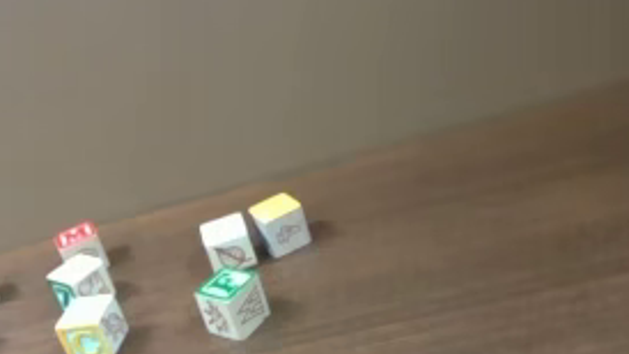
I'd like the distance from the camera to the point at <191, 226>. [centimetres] Around 58.7 centimetres.
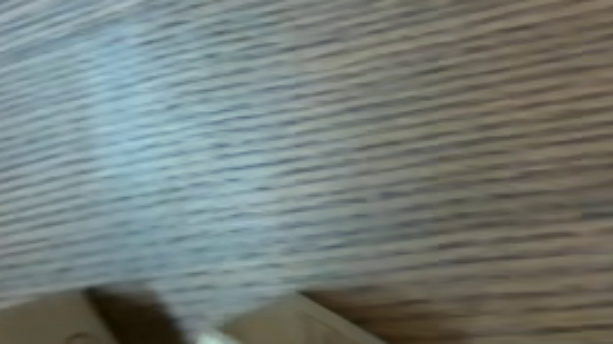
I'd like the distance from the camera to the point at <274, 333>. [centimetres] Around 10.8 centimetres.
